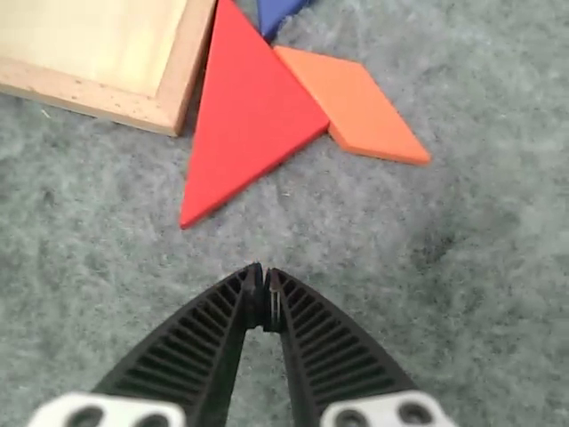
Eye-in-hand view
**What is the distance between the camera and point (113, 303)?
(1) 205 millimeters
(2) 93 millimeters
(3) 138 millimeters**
(3) 138 millimeters

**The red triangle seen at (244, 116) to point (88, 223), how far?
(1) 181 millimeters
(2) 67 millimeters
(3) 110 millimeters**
(2) 67 millimeters

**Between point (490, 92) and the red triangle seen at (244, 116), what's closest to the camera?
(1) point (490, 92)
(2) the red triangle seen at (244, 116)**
(2) the red triangle seen at (244, 116)

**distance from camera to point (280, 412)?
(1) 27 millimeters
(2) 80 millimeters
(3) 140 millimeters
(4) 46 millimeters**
(3) 140 millimeters

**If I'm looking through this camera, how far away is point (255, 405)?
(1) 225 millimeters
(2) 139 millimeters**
(2) 139 millimeters

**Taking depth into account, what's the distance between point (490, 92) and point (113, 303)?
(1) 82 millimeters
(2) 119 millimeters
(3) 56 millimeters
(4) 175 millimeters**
(4) 175 millimeters

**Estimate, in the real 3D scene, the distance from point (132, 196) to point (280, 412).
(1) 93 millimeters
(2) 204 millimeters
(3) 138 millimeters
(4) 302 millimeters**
(1) 93 millimeters

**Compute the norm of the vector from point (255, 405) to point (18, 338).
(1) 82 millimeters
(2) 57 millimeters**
(1) 82 millimeters

